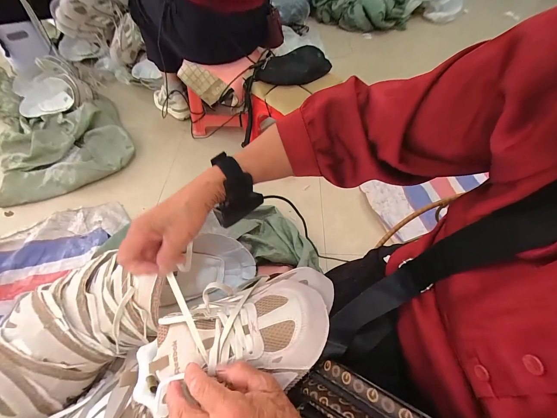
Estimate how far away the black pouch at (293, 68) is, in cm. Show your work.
Edges: (255, 80), (325, 56)
True size ≈ 25.0 cm
Size in the image = √((325 − 255)² + (80 − 56)²) = 74 px
Focal length ≈ 250 px
Depth = focal length × true size ÷ size in the image = 250 × 25.0 ÷ 74 = 84.5 cm
